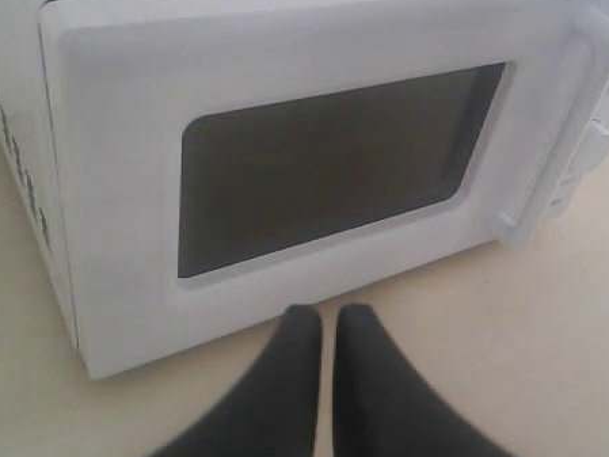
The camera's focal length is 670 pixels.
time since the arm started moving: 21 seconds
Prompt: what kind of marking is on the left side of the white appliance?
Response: there are rows of small dark slots that look like vents.

Prompt: How far does the spot at <484, 137> lie from the point of view of this shot (centimetres)?
Response: 46.0

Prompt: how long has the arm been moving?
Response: 21 seconds

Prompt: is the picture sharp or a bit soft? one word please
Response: soft

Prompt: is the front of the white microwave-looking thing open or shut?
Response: it looks shut.

Prompt: Give the depth of the door at pixel <313, 162> relative to the camera. Use centimetres.
Response: 39.7

